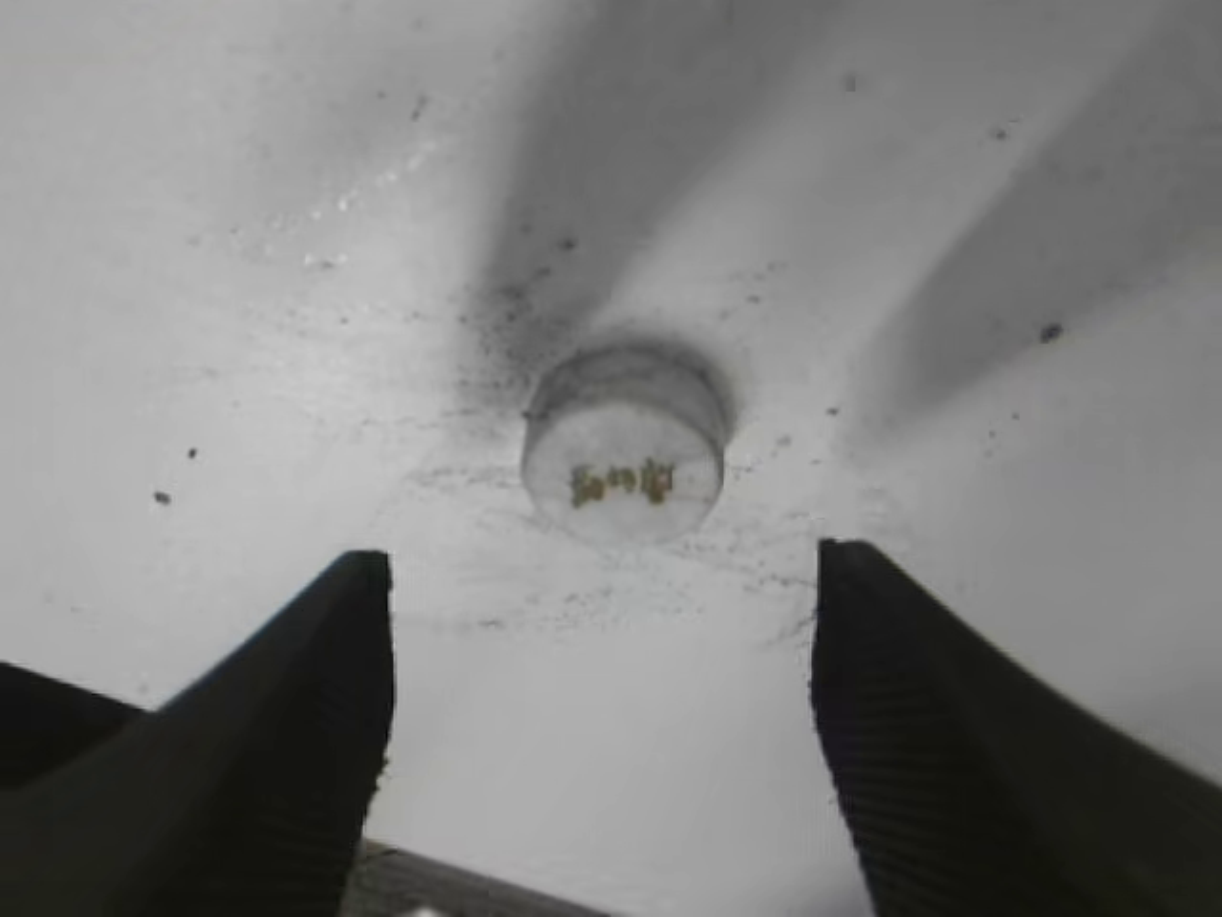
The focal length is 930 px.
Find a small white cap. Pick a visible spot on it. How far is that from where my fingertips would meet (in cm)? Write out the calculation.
Where the fingertips would meet: at (606, 619), depth ≈ 12.1 cm
Small white cap: at (627, 442), depth ≈ 12.7 cm
Ahead = object depth − fingertip depth = 12.7 − 12.1 = 0.6 cm
Right of the fingertips ≈ 0.3 cm
Down from the fingertips ≈ -2.3 cm
Distance = √(ahead² + right² + down²) = √(0.6² + 0.3² + (-2.3)²) = 2.4 cm
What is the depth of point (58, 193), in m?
0.123
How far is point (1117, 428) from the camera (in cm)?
13.3
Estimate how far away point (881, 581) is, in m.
0.105
